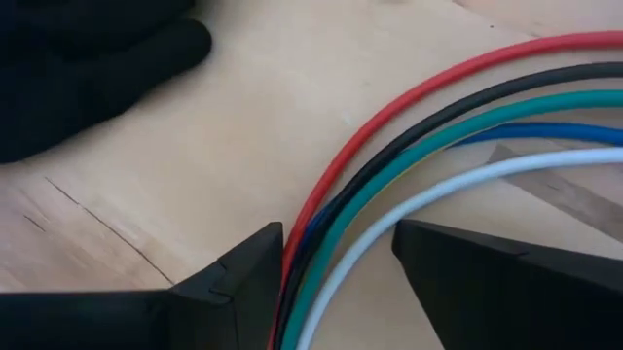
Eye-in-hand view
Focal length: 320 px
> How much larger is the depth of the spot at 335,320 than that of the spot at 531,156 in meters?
0.020
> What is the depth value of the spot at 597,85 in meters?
0.092
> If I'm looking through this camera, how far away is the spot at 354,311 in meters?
0.112
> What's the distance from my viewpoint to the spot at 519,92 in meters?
0.095
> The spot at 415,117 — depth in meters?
0.106
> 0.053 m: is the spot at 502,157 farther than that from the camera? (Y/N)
Y
